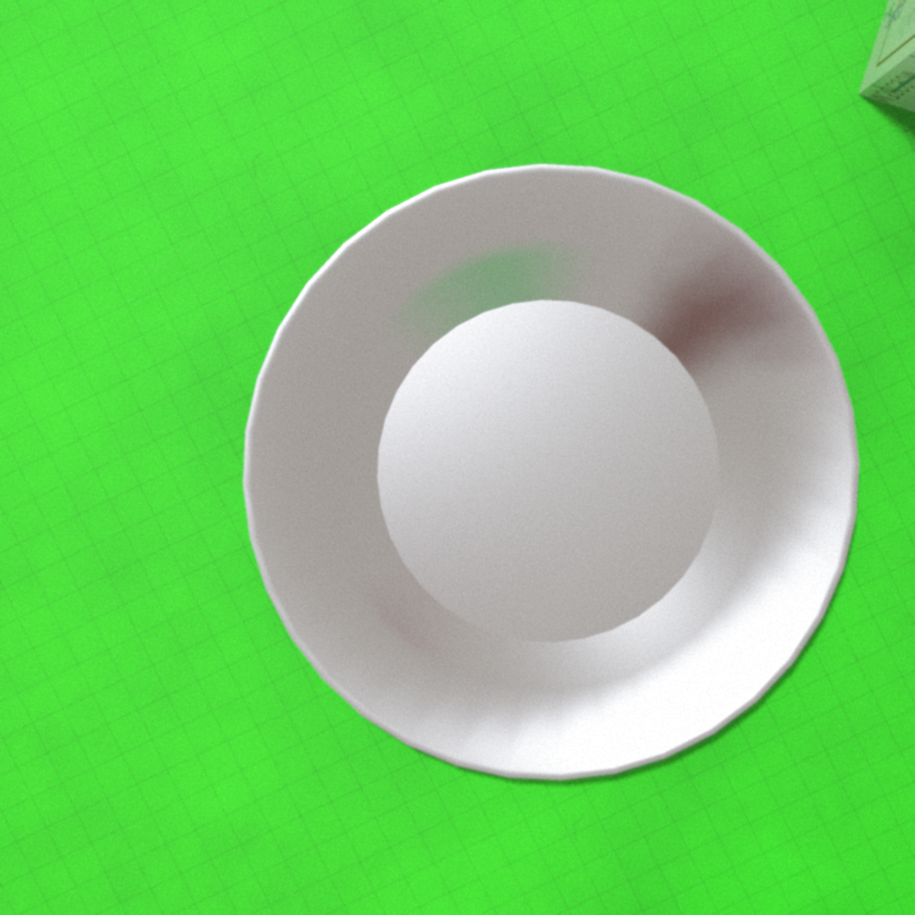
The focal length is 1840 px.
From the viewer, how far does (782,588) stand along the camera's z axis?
641 millimetres

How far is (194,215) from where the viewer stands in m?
0.65

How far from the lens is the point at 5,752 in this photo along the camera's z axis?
66.0 centimetres

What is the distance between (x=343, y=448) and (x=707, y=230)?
0.15 meters

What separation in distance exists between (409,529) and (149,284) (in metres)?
0.13

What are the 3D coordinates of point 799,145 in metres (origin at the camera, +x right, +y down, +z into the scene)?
(0.121, -0.110, 0.653)

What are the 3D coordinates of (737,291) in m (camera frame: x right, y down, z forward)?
(0.097, -0.057, 0.638)

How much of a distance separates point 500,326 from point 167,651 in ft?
0.54

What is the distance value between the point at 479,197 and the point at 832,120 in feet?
0.43

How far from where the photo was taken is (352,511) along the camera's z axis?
64.9cm

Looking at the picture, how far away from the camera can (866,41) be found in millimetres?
652

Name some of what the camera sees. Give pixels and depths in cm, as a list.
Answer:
- plate [551,472]: 65.2 cm

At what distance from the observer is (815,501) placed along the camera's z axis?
63.9 cm

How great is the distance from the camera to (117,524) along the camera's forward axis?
0.66 m

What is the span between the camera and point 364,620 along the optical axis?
64.5cm
